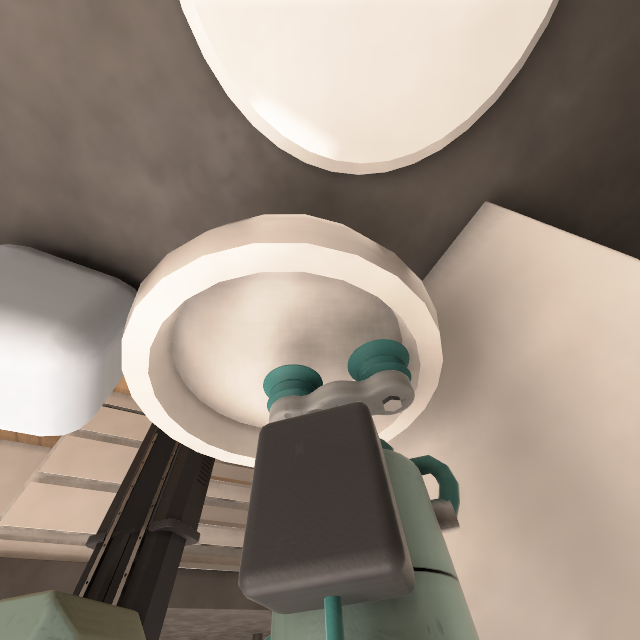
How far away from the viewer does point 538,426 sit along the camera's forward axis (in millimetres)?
156

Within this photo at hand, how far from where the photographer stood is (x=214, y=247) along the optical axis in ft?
0.352

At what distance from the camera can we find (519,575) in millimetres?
140

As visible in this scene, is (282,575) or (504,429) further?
(504,429)

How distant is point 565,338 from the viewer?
0.522ft

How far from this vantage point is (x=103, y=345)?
0.219m

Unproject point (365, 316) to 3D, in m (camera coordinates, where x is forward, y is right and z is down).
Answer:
(0.155, 0.026, -0.002)

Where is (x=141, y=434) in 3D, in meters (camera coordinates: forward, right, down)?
(1.518, -0.993, 0.637)

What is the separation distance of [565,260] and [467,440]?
13.5 centimetres

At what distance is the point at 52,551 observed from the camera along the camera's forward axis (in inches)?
41.88

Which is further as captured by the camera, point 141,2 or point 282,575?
point 141,2

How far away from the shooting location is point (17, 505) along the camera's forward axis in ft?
3.644

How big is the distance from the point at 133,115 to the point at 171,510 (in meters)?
0.746

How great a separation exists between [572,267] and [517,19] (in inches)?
6.49

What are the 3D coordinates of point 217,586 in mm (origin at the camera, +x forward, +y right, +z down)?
(1177, -442, 1149)

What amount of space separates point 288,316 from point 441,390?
0.499 ft

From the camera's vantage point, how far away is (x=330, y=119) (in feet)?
0.658

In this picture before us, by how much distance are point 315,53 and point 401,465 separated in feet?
0.795

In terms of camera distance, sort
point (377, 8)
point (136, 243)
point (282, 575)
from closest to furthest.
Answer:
1. point (282, 575)
2. point (377, 8)
3. point (136, 243)

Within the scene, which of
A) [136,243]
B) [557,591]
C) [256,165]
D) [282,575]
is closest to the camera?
[282,575]

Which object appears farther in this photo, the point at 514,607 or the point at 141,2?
the point at 141,2

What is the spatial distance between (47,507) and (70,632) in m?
1.209

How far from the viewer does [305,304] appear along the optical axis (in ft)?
0.487
